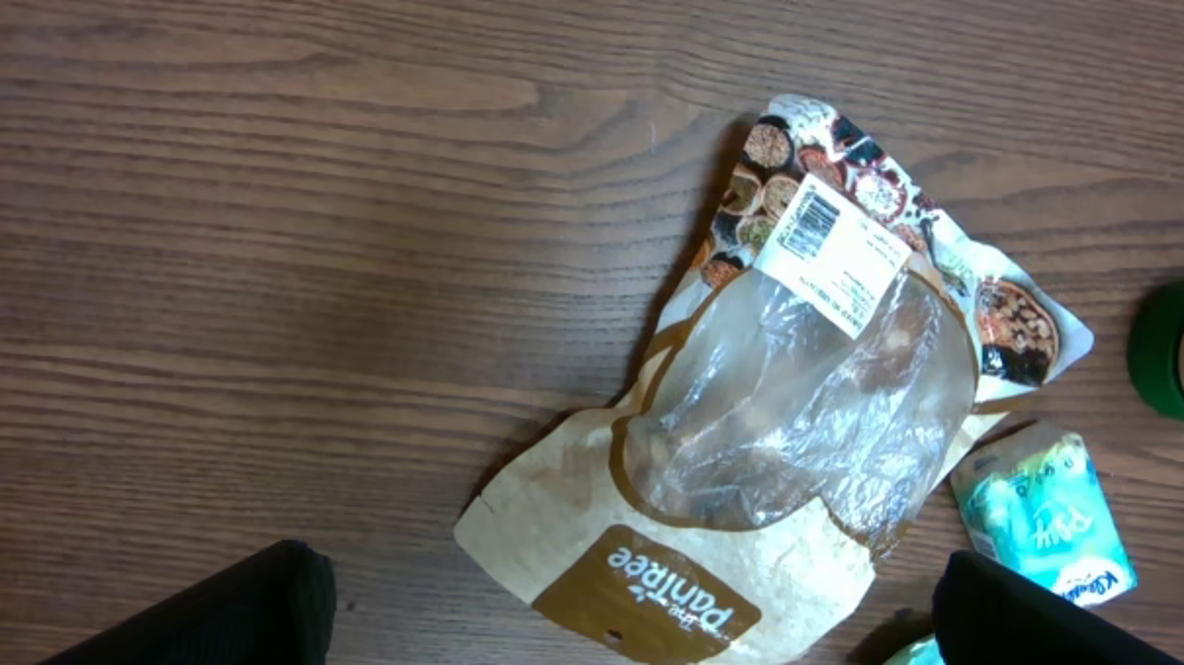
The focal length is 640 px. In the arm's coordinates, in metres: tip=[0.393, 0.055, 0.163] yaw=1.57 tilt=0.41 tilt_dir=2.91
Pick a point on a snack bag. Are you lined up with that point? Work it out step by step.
Snack bag: pixel (689, 525)
Where the gripper would land: (586, 420)
Gap right in the picture: about 0.036 m
Gap up in the picture: about -0.033 m
Picture right, in the arm's axes = (cos(yaw), sin(yaw)) = (cos(1.57), sin(1.57)) = (0.001, 1.000)
Picture up, in the arm's axes = (-sin(yaw), cos(yaw)) = (-1.000, 0.001)
Move = gap right * picture right + gap up * picture up = 0.036 * (0.001, 1.000) + (-0.033) * (-1.000, 0.001) = (0.033, 0.036) m
Target = tip + move = (0.393, 0.055) + (0.033, 0.036) = (0.426, 0.091) m
Length of the move = sqrt(0.033^2 + 0.036^2) = 0.049 m
Lined up (within 0.02 m)? 0.049 >= 0.02, so no
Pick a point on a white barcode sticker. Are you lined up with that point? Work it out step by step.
White barcode sticker: pixel (832, 255)
Where the gripper would land: (586, 420)
Gap right in the picture: about 0.084 m
Gap up in the picture: about 0.062 m
Picture right, in the arm's axes = (cos(yaw), sin(yaw)) = (cos(1.57), sin(1.57)) = (0.001, 1.000)
Picture up, in the arm's axes = (-sin(yaw), cos(yaw)) = (-1.000, 0.001)
Move = gap right * picture right + gap up * picture up = 0.084 * (0.001, 1.000) + 0.062 * (-1.000, 0.001) = (-0.062, 0.084) m
Target = tip + move = (0.393, 0.055) + (-0.062, 0.084) = (0.331, 0.139) m
Length of the move = sqrt((-0.062)^2 + 0.084^2) = 0.104 m
Lined up (within 0.02 m)? 0.104 >= 0.02, so no
